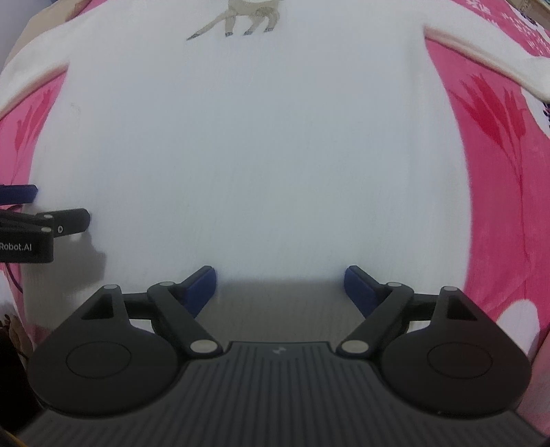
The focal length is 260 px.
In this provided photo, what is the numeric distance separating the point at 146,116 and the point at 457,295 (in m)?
0.213

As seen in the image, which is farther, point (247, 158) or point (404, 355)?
point (247, 158)

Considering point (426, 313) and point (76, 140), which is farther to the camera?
point (76, 140)

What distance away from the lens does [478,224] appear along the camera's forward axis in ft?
0.483

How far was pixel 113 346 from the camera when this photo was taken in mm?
51

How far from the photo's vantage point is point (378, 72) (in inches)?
6.28

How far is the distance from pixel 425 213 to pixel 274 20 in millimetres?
196

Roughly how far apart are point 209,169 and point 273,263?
2.80 inches

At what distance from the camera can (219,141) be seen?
15.4 cm

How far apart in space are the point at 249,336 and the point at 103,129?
18.7cm

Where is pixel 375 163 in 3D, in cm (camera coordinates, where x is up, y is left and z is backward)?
(3.7, -5.9, -15.1)

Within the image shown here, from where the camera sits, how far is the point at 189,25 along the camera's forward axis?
170mm

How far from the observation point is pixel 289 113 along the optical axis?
15.6 cm

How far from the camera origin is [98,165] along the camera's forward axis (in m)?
0.152

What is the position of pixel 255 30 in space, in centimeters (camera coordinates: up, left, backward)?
(15.9, 2.2, -16.7)

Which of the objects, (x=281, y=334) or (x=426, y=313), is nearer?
(x=426, y=313)

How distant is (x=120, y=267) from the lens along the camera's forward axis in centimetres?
13.3

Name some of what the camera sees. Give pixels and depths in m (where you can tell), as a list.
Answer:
- sweater [258,154]: 0.152 m
- pink blanket [498,206]
